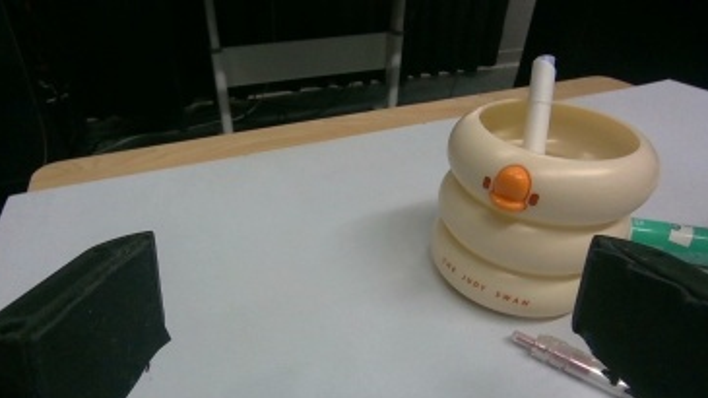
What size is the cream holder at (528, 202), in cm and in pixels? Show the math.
True size ~ 12.6 cm
Edges: (522, 316), (564, 104)
Size in the image = sqrt((564 - 522)**2 + (316 - 104)**2) = 216 px
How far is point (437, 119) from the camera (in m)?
0.523
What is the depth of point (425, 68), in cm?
238.1
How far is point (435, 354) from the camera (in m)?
0.224
